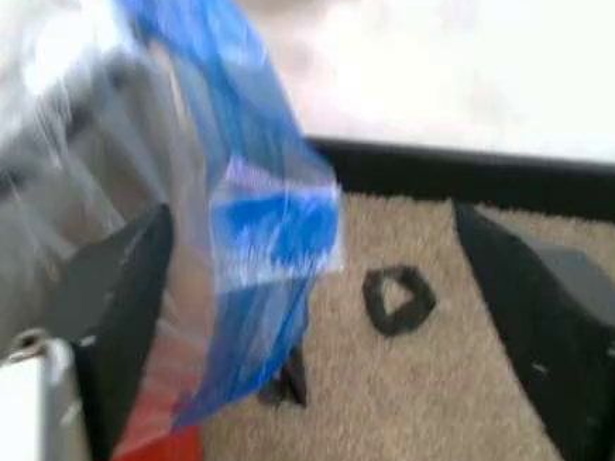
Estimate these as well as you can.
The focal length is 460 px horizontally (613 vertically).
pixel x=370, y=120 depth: 472 millimeters.
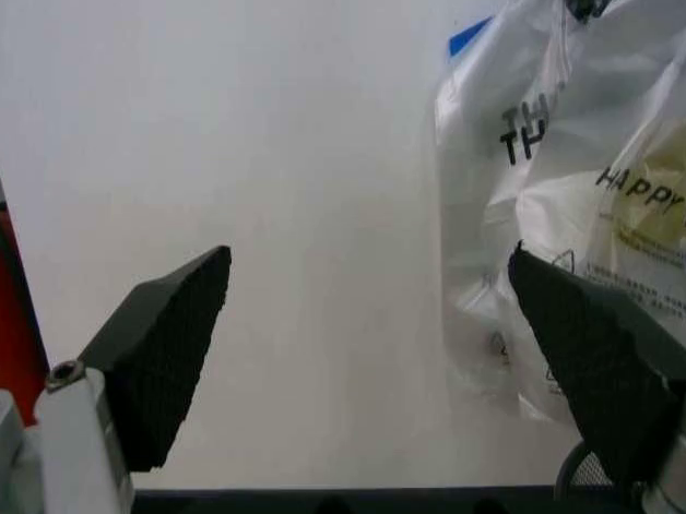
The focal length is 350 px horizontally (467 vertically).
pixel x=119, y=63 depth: 464 millimeters.
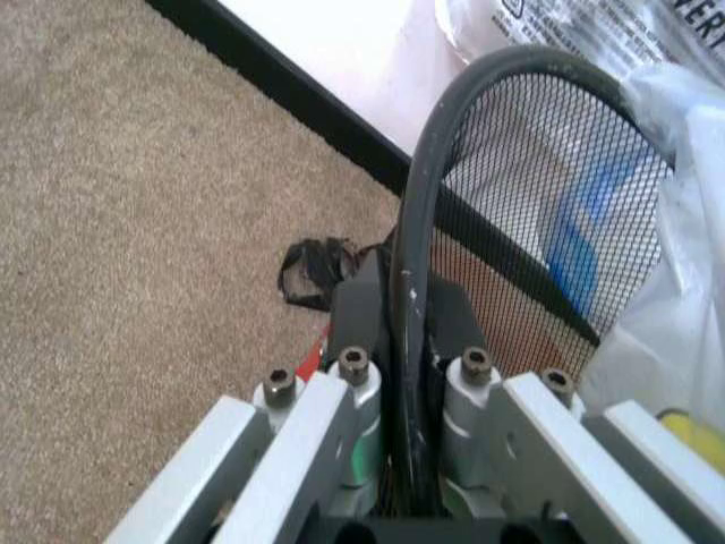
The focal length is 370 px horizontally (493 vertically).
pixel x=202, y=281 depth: 345 millimeters.
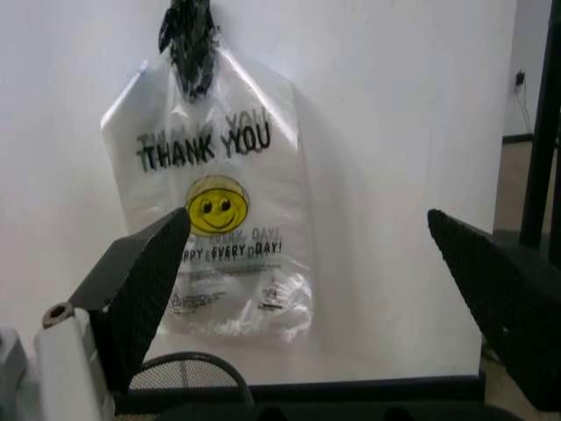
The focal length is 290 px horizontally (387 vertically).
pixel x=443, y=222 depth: 109 millimeters.
